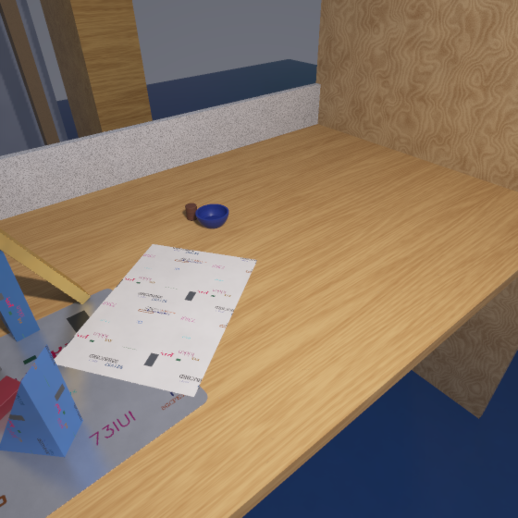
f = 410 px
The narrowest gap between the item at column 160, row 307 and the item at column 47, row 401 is 6.4 centimeters.
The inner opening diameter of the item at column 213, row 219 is 6.1 centimeters.
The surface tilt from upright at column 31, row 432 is 0°.
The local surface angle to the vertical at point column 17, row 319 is 0°.
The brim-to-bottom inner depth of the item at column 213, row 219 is 2.2 centimeters.
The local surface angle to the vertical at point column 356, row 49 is 0°.
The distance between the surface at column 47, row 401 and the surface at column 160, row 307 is 24.6 centimeters.
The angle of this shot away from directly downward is 54°.
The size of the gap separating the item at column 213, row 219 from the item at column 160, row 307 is 7.2 centimeters.
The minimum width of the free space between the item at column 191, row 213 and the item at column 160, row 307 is 9.9 centimeters.
